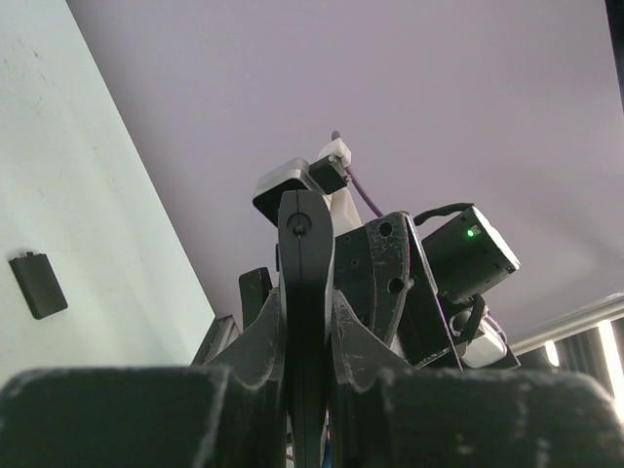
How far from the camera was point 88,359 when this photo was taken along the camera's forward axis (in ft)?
1.223

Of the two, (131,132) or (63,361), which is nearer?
(63,361)

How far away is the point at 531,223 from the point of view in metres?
0.818

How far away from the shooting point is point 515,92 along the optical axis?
75.6 cm

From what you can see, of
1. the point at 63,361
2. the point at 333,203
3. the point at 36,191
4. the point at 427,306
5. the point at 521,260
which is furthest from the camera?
the point at 521,260

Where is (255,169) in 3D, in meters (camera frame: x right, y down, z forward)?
(-0.118, -0.135, 0.757)

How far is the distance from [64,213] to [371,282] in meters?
0.370

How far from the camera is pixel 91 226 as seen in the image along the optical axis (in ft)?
1.504

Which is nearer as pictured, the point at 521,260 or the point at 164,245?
the point at 164,245

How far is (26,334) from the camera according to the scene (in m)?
0.313

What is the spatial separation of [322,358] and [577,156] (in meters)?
0.908

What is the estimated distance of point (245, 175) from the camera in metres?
0.758

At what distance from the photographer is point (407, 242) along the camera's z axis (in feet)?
0.692

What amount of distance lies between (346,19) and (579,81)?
48.7cm

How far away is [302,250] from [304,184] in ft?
0.513

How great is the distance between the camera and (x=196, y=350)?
61.6cm

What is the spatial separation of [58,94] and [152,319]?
0.320 metres

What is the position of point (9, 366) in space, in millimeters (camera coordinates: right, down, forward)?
(-233, 98, 287)

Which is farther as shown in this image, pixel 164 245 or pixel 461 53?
pixel 461 53

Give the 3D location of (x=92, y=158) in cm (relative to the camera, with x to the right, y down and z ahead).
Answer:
(-30.4, -10.7, 51.4)

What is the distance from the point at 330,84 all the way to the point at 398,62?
13.8 centimetres

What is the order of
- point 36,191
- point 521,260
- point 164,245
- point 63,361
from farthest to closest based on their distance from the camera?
point 521,260, point 164,245, point 36,191, point 63,361

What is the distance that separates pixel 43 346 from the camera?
0.324 m
